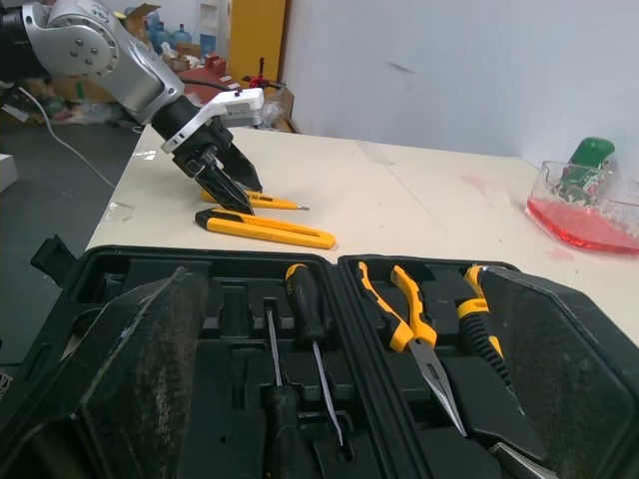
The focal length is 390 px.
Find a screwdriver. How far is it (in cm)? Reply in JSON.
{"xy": [303, 291], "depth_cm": 29.5}
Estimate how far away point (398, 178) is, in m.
0.623
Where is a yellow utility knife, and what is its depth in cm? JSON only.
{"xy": [218, 220], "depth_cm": 39.1}
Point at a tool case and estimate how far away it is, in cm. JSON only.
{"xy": [400, 434], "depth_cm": 20.8}
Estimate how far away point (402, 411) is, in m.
0.219
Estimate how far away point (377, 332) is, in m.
0.275
